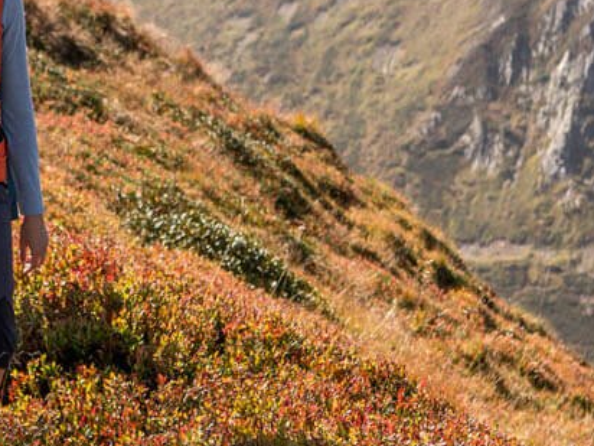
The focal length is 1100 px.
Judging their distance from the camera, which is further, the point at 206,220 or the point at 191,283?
the point at 206,220

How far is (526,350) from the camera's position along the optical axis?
50.4 feet

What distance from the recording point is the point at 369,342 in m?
9.55

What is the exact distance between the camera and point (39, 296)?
6023mm

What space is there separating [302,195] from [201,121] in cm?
208

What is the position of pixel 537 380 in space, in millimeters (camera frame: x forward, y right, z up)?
(14222, 2834, -1887)

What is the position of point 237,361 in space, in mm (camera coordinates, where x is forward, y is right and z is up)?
(5953, -333, -734)

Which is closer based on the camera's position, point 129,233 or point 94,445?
point 94,445

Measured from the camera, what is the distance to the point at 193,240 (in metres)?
11.0

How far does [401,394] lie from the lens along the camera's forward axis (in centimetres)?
672

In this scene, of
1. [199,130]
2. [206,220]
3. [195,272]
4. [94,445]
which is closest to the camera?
[94,445]

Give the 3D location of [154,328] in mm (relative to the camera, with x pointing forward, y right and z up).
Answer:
(6116, -795, -584)

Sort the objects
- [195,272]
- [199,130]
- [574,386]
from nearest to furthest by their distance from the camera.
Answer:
[195,272], [574,386], [199,130]

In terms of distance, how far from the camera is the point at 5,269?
4.22m

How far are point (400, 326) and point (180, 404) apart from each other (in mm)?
7656

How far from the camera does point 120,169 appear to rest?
1274 centimetres

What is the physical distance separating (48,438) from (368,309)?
828 centimetres

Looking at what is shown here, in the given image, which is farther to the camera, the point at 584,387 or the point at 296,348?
the point at 584,387

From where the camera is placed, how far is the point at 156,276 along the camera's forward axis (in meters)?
6.92

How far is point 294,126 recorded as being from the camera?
76.1ft

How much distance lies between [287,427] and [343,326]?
5.32 m

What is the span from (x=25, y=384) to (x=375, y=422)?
1729mm

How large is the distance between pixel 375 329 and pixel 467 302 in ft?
20.3
